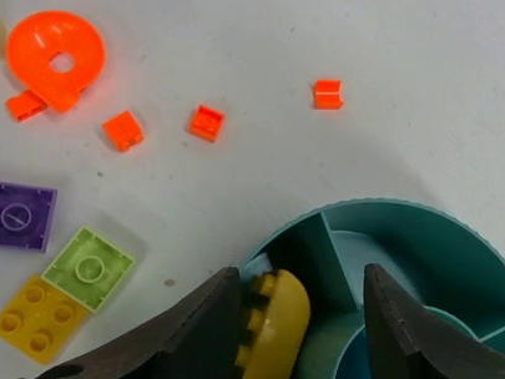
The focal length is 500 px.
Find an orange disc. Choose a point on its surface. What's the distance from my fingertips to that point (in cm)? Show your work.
Where the fingertips would meet: pixel (302, 276), depth ≈ 14.9 cm
Orange disc: pixel (44, 38), depth ≈ 26.1 cm
Ahead = object depth - fingertip depth = 26.1 - 14.9 = 11.2 cm
Right of the fingertips ≈ -14.2 cm
Down from the fingertips ≈ -11.3 cm
Distance = √(ahead² + right² + down²) = √(11.2² + (-14.2)² + (-11.3)²) = 21.3 cm
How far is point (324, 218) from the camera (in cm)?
19.4
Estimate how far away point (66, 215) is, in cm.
26.0
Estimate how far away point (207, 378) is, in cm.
9.5
